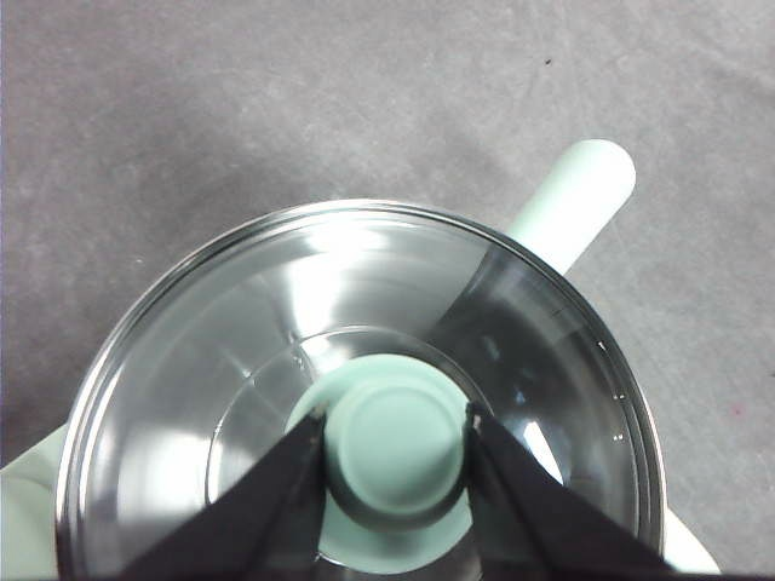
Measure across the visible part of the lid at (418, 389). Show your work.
Actual size ≈ 15.3 cm
Endpoints: (81, 389), (637, 389)
Apparent size = 637 − 81 = 556 px
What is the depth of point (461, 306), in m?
0.177
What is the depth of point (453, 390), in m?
0.116
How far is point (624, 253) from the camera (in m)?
0.345
